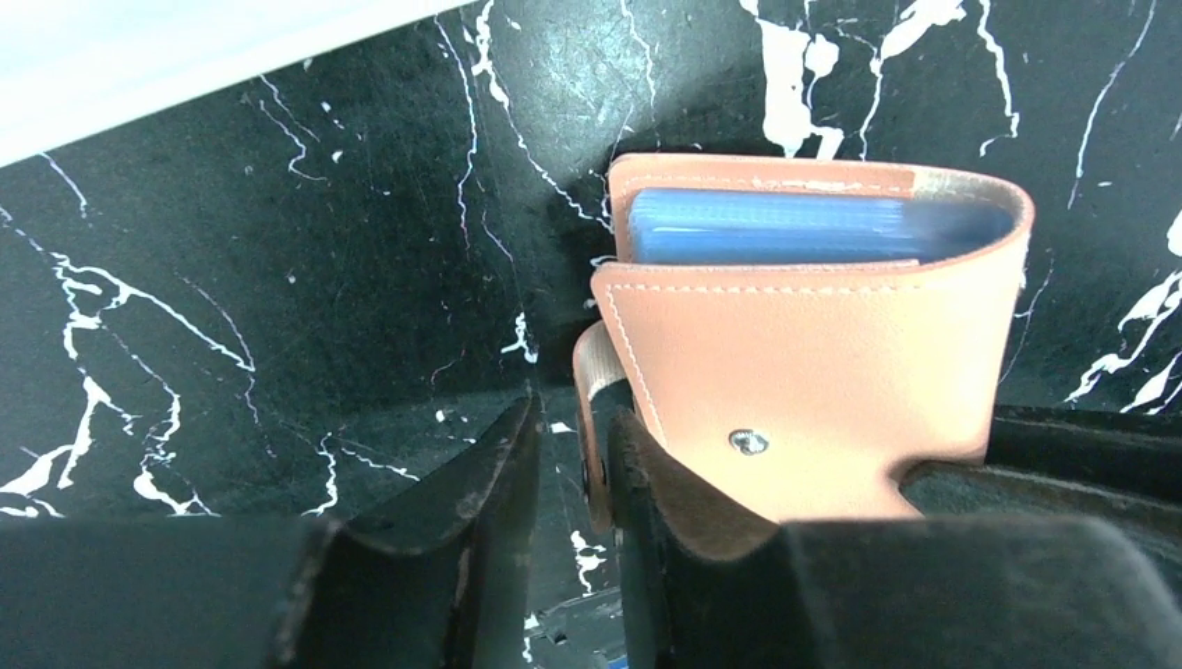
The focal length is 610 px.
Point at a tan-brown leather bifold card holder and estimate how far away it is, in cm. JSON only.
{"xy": [810, 370], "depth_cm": 11.7}
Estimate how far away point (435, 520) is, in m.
0.077
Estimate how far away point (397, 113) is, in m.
0.113
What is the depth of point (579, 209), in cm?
13.4
